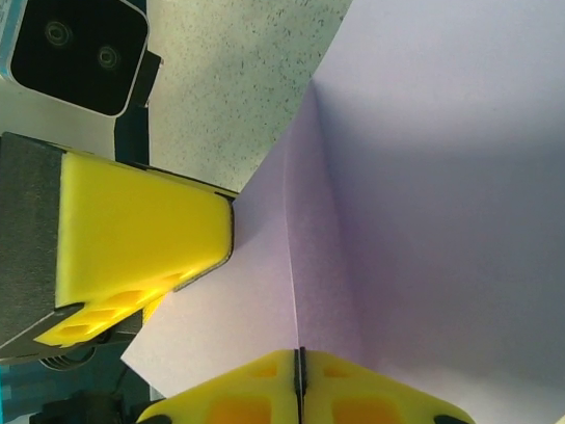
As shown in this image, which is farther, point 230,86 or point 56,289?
point 230,86

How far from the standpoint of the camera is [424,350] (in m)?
0.140

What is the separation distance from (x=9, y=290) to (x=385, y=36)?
0.152 m

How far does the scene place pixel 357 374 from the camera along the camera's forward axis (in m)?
0.076

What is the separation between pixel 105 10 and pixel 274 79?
0.124m

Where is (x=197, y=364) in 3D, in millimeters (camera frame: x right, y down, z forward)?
(-29, 52, 139)

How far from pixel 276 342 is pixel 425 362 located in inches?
2.08

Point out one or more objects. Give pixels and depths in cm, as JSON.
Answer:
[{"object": "paper", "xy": [460, 176], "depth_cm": 13.4}]

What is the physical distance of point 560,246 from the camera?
110 millimetres

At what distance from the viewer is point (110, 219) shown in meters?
0.089

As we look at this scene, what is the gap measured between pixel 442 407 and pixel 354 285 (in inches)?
3.75

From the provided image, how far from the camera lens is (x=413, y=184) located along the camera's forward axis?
14.7cm

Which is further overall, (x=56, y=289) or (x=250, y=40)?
(x=250, y=40)

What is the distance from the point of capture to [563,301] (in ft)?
0.361

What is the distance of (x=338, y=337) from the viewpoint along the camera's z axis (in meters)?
0.144

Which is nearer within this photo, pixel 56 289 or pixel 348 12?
pixel 56 289

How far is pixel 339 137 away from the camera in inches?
6.81

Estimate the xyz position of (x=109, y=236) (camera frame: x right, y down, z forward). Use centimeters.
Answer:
(-3.7, 0.5, 8.9)
